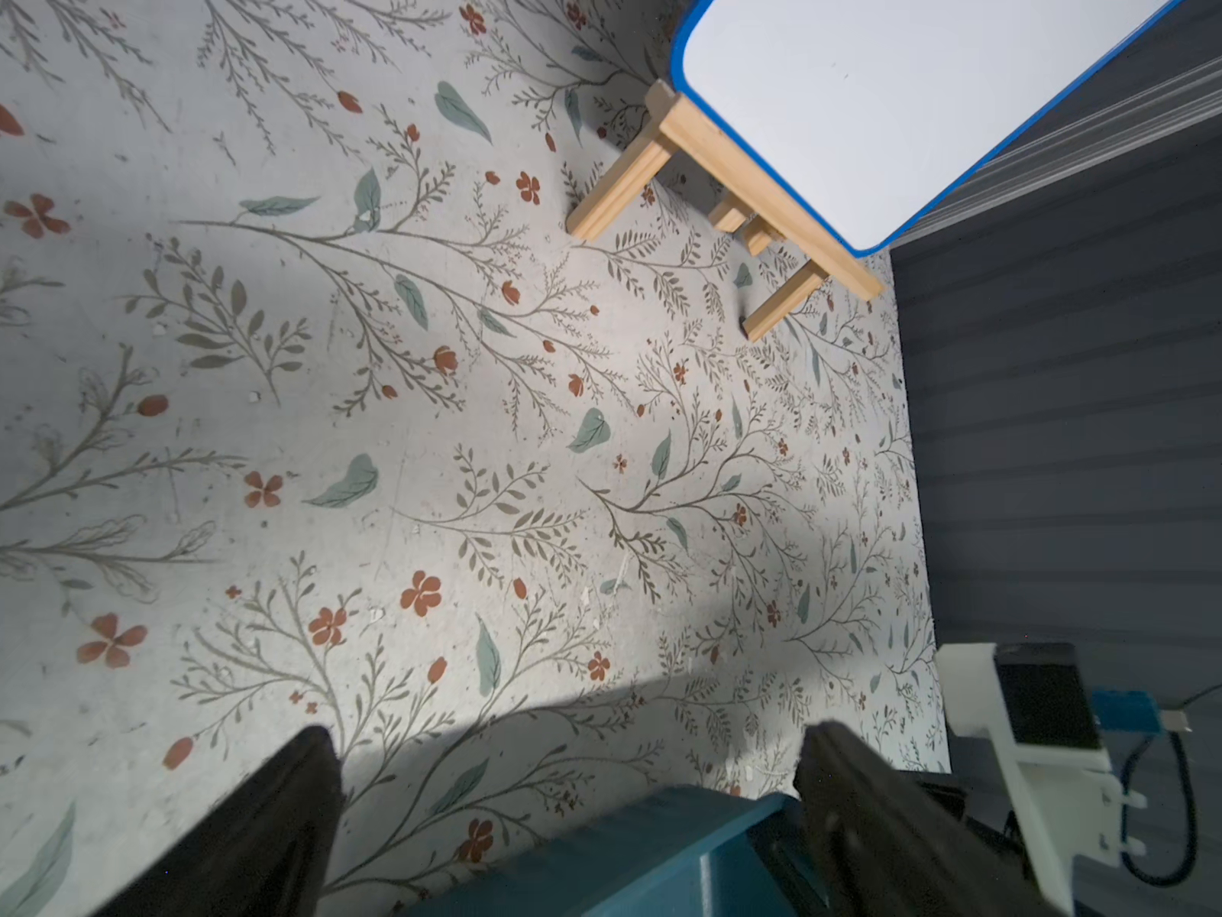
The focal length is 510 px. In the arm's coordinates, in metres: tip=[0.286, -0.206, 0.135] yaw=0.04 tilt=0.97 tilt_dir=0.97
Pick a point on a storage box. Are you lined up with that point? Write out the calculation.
Storage box: at (626, 857)
Where the gripper would land if lowered straight down: (345, 677)
Error right in the image ≈ 0.102 m
Error up in the image ≈ -0.068 m
Image right, in the arm's axes = (cos(yaw), sin(yaw)) = (cos(0.04), sin(0.04)) = (0.999, 0.040)
Image up, in the arm's axes = (-sin(yaw), cos(yaw)) = (-0.040, 0.999)
Move = error right × image right + error up × image up = 0.102 × (0.999, 0.040) + (-0.068) × (-0.040, 0.999) = (0.105, -0.064) m
Goal = tip + move = (0.286, -0.206) + (0.105, -0.064) = (0.391, -0.270) m
Length of the move = √(0.105² + (-0.064)²) = 0.123 m
Lined up (within 0.02 m)? 0.123 ≥ 0.02, so no
